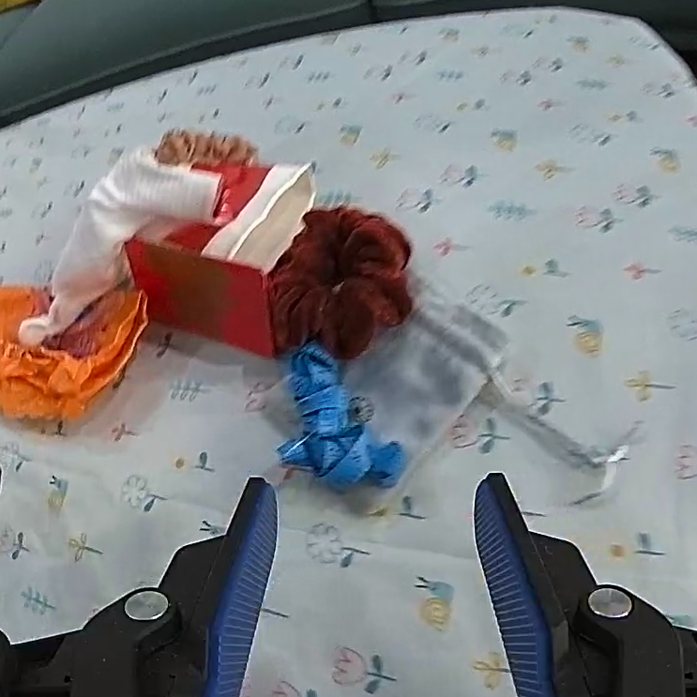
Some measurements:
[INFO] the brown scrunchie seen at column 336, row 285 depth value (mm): 272
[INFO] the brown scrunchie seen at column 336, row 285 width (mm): 63
